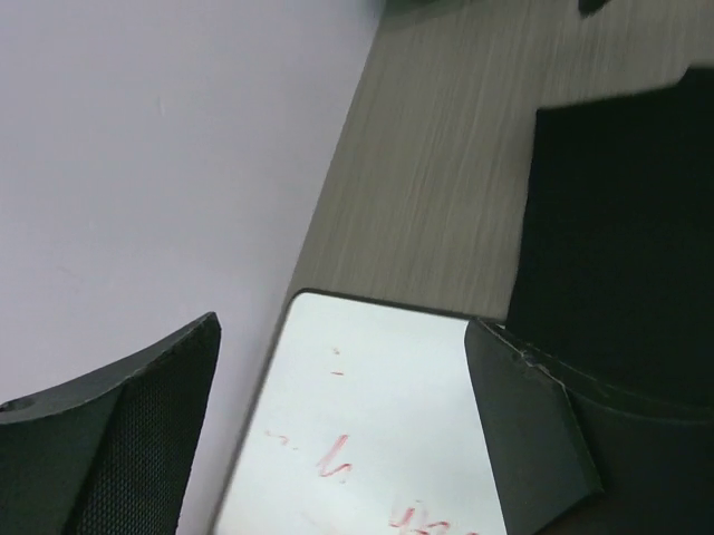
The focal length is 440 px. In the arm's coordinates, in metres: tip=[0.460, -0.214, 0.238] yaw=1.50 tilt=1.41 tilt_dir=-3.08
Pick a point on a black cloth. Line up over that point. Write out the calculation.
Black cloth: at (614, 295)
Where the gripper would land: (553, 407)
Offset right in the image ≈ 0.055 m
Offset up in the image ≈ 0.064 m
Image right, in the arm's axes = (cos(yaw), sin(yaw)) = (cos(1.50), sin(1.50)) = (0.071, 0.997)
Image up, in the arm's axes = (-sin(yaw), cos(yaw)) = (-0.997, 0.071)
Move = offset right * image right + offset up * image up = 0.055 * (0.071, 0.997) + 0.064 * (-0.997, 0.071) = (-0.060, 0.059) m
Goal = tip + move = (0.460, -0.214) + (-0.060, 0.059) = (0.400, -0.155) m
Length of the move = sqrt((-0.060)^2 + 0.059^2) = 0.084 m
Lined up before the move (within 0.02 m)? 0.084 >= 0.02, so no
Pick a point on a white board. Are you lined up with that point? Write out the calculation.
White board: at (365, 443)
Where the gripper would land: (553, 407)
Offset right in the image ≈ -0.163 m
Offset up in the image ≈ -0.010 m
Image right, in the arm's axes = (cos(yaw), sin(yaw)) = (cos(1.50), sin(1.50)) = (0.071, 0.997)
Image up, in the arm's axes = (-sin(yaw), cos(yaw)) = (-0.997, 0.071)
Move = offset right * image right + offset up * image up = -0.163 * (0.071, 0.997) + (-0.010) * (-0.997, 0.071) = (-0.002, -0.163) m
Goal = tip + move = (0.460, -0.214) + (-0.002, -0.163) = (0.458, -0.377) m
Length of the move = sqrt((-0.002)^2 + (-0.163)^2) = 0.163 m
Lined up (within 0.02 m)? 0.163 >= 0.02, so no
